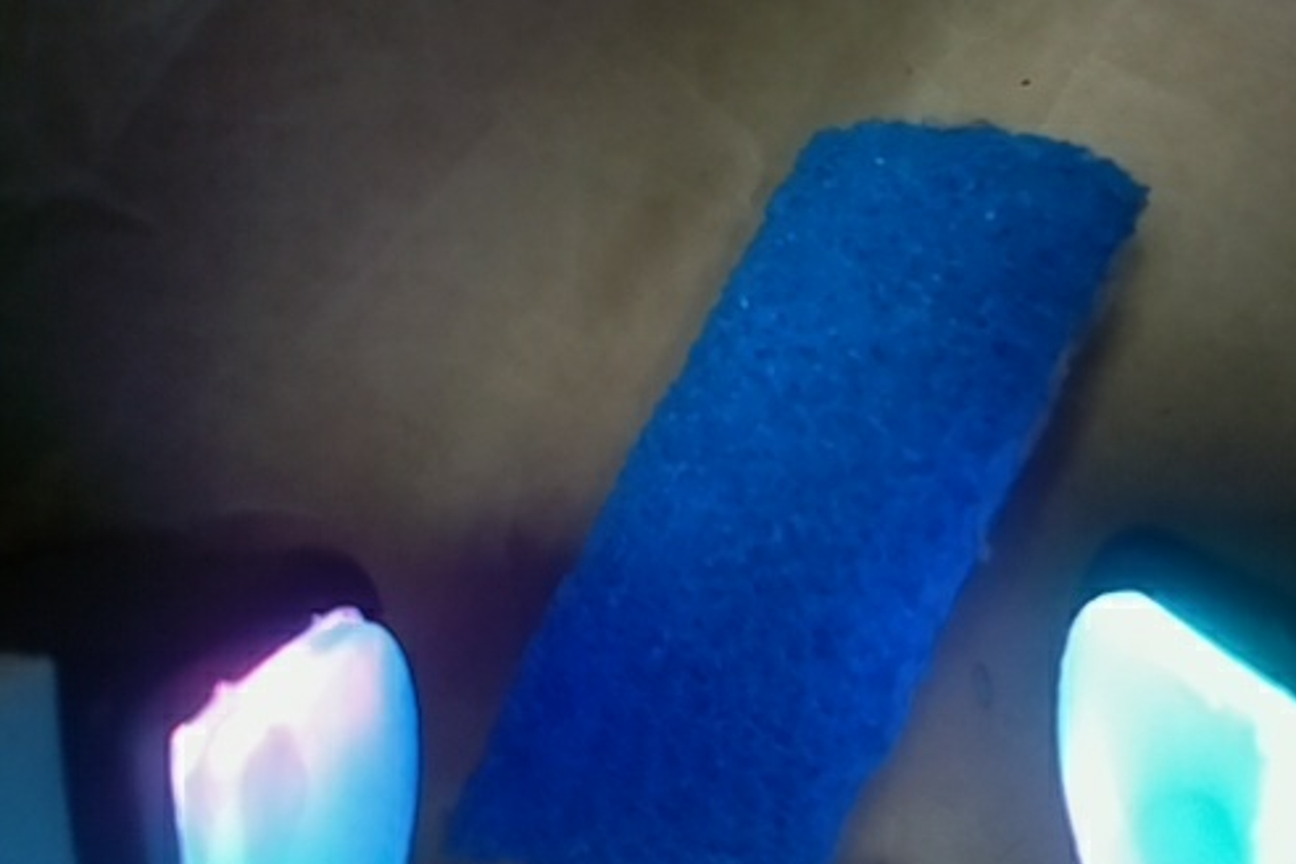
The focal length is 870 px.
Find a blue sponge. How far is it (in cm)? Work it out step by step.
Position in the image: (720, 673)
Opposite edges: (642, 438), (956, 592)
Apparent size = √((956 − 642)² + (592 − 438)²) = 350 px
Physical size ≈ 2.6 cm
Distance = focal length × physical size ÷ apparent size = 870 × 2.6 ÷ 350 = 6.5 cm
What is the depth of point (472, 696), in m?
0.083
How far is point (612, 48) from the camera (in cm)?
8.2
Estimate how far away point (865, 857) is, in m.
0.076
